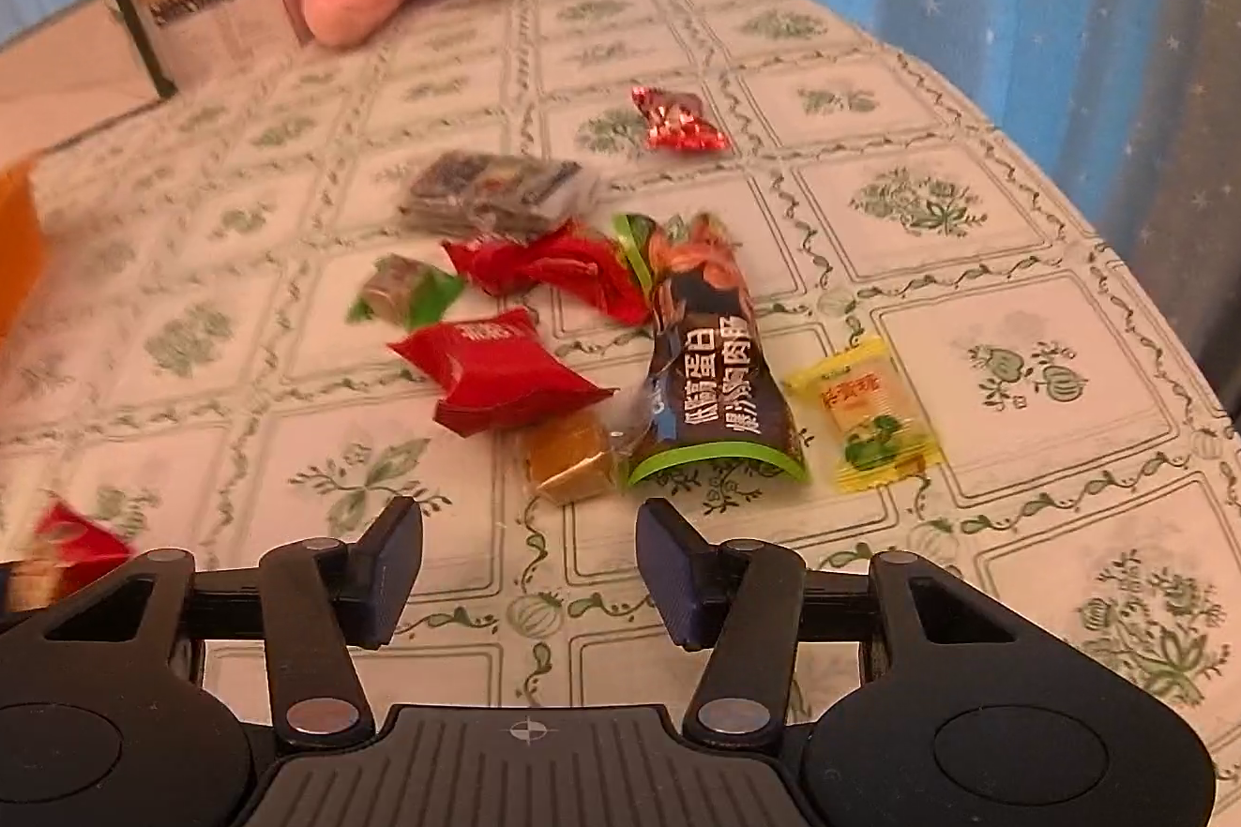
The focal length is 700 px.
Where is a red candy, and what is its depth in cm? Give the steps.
Location: (500, 380)
Edges: (486, 319), (517, 427)
Span in pixels = sqrt((517 - 486)^2 + (427 - 319)^2) = 112 px
Physical span: about 3.3 cm
Depth = focal length * physical span / span in pixels = 700 * 3.3 / 112 = 20.6 cm
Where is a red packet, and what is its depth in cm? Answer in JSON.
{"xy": [72, 549], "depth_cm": 16.2}
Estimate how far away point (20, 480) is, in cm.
24.5
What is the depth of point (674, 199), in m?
0.268
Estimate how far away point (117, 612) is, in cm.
7.3
